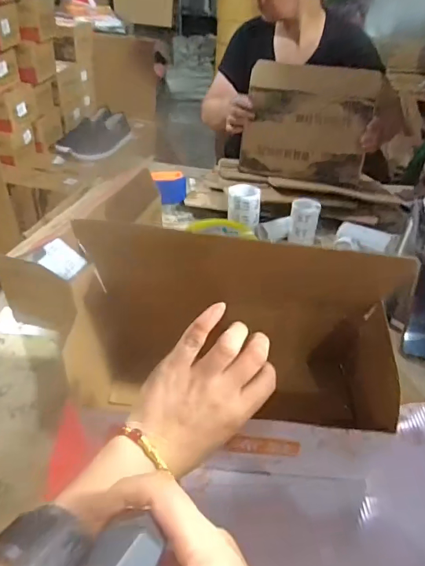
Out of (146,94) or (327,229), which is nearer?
(327,229)

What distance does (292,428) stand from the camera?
0.40 metres

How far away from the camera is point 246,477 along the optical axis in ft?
1.44

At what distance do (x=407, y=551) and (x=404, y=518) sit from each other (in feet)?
0.09

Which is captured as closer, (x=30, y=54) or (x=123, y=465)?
(x=123, y=465)

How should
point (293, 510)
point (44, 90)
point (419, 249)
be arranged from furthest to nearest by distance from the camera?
1. point (44, 90)
2. point (419, 249)
3. point (293, 510)

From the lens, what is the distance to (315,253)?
18.83 inches

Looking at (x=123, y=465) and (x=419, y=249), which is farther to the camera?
(x=419, y=249)

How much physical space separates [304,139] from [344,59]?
50.5cm

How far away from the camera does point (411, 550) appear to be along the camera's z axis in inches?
15.68

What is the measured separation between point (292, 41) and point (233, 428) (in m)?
1.30

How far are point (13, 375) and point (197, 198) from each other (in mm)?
595

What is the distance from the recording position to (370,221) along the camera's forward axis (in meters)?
1.01

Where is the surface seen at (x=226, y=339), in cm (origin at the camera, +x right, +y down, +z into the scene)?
(1.0, 4.0, 30.5)

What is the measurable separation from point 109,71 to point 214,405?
1.77 metres

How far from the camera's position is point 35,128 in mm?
1434

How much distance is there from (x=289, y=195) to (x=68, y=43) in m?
1.11

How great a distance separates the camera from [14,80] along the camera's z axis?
1291 millimetres

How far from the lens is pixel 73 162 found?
4.711ft

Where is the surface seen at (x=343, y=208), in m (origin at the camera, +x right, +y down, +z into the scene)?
(0.313, -0.178, 1.021)

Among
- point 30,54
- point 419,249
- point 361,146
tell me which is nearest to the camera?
point 419,249

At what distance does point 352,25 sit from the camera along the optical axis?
1.31 m

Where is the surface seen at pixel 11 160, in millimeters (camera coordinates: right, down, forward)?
(-651, -399, 1383)
